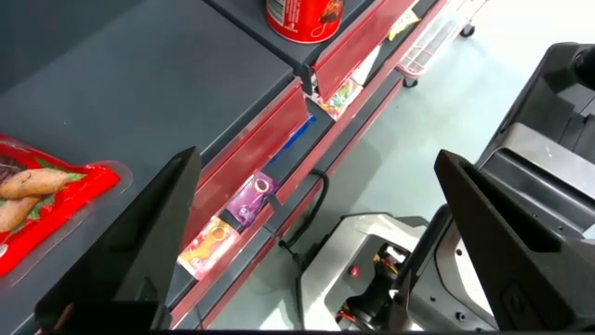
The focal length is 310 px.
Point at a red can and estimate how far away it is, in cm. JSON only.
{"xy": [304, 20], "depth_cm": 24.1}
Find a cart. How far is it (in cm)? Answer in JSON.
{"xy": [451, 23], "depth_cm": 146.7}
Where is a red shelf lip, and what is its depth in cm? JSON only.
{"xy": [263, 138], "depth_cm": 24.2}
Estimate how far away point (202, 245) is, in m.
0.573
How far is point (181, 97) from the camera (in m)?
0.230
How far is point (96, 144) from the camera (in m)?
0.210
